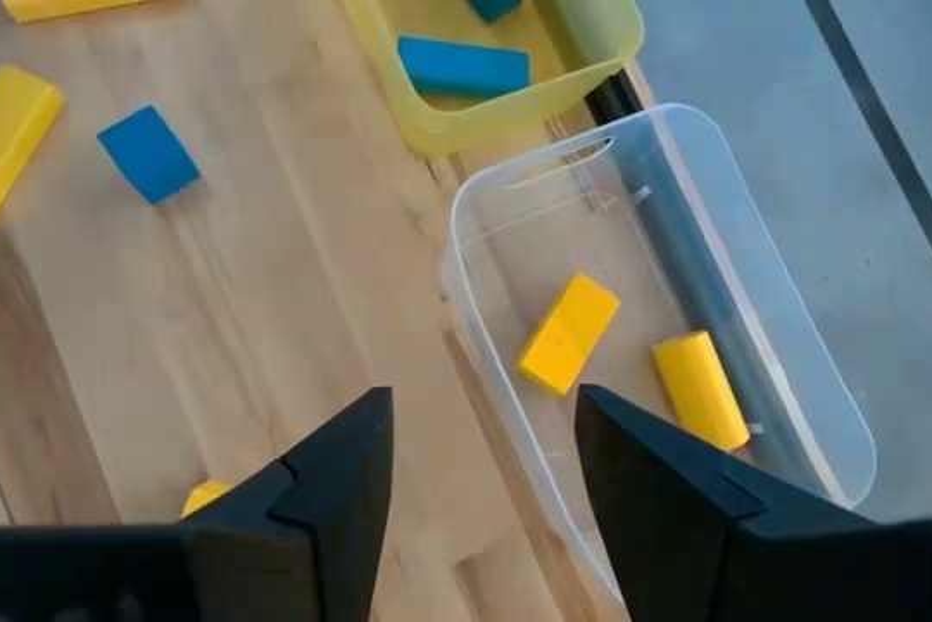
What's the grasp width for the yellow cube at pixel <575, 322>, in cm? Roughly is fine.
3
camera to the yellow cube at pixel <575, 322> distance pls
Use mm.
300
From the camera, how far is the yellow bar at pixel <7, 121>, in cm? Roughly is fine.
27
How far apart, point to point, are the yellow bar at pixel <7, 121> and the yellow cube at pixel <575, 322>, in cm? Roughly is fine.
30
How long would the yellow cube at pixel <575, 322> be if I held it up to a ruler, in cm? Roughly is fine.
6
